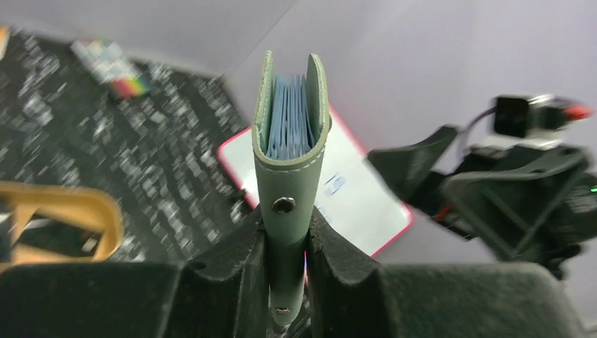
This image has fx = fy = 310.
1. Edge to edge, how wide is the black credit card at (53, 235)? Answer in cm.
about 4.2 cm
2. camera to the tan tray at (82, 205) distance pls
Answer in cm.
about 42.7 cm
